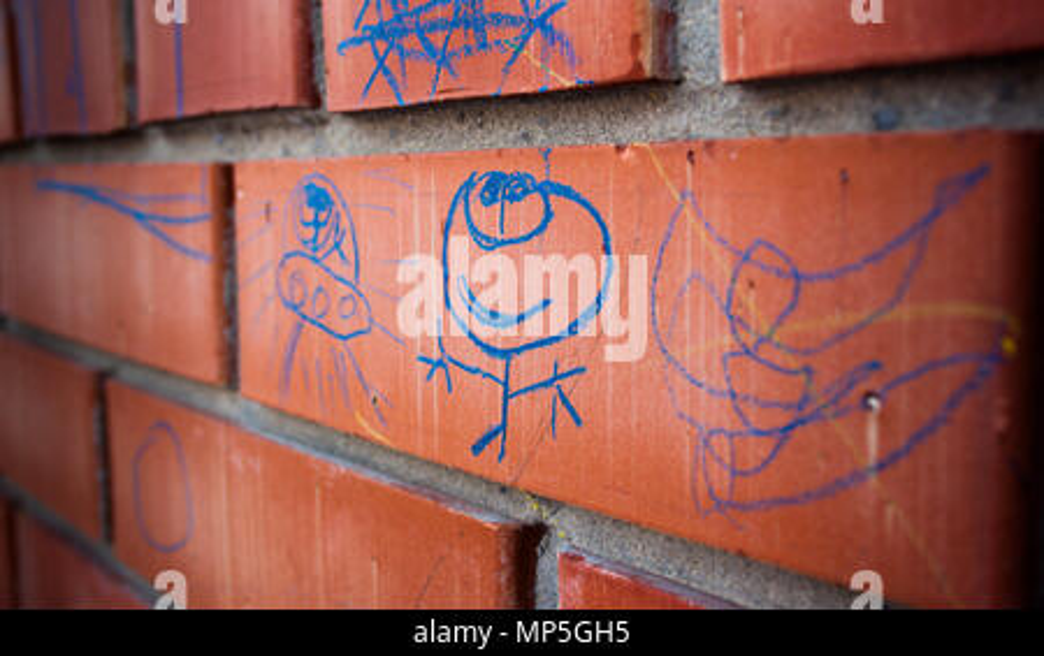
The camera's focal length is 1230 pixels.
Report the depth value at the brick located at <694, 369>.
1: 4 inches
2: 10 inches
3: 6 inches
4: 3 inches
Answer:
2
